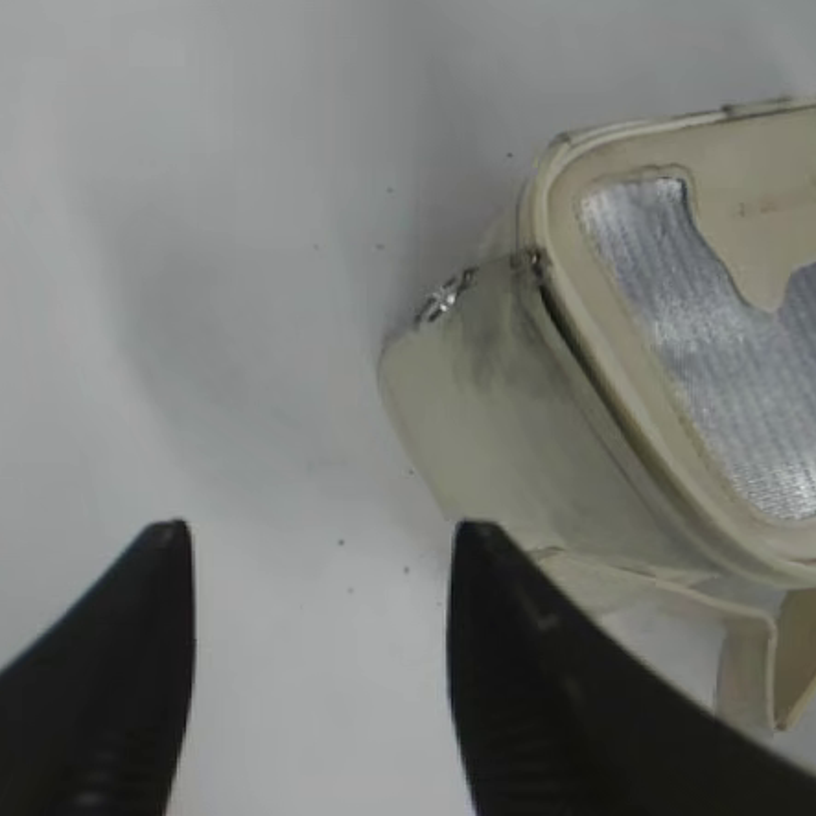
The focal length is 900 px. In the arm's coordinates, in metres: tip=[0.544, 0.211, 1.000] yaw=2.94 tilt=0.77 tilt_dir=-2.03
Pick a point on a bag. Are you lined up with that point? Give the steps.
Bag: pixel (671, 395)
Going straight down, the gripper lands at: (158, 663)
Error right in the image ≈ 0.124 m
Error up in the image ≈ 0.069 m
Image right, in the arm's axes = (cos(yaw), sin(yaw)) = (cos(2.94), sin(2.94)) = (-0.980, 0.200)
Image up, in the arm's axes = (-sin(yaw), cos(yaw)) = (-0.200, -0.980)
Move = error right × image right + error up × image up = 0.124 × (-0.980, 0.200) + 0.069 × (-0.200, -0.980) = (-0.135, -0.043) m
Target = tip + move = (0.544, 0.211) + (-0.135, -0.043) = (0.409, 0.168) m
Length of the move = √((-0.135)² + (-0.043)²) = 0.142 m
Lined up (within 0.02 m)? 0.142 ≥ 0.02, so no
